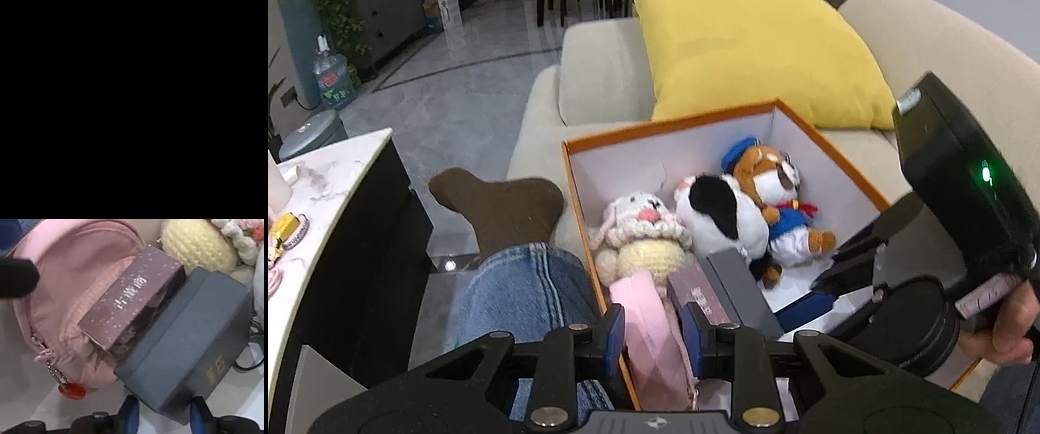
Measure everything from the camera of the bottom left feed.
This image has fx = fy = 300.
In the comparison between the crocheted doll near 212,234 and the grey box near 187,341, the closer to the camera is the grey box.
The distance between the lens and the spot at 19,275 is one hundred twenty-one millimetres.
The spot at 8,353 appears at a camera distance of one hundred seventy-eight millimetres.
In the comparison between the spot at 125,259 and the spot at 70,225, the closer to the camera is the spot at 70,225.
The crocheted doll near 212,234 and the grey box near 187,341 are sixty-nine millimetres apart.
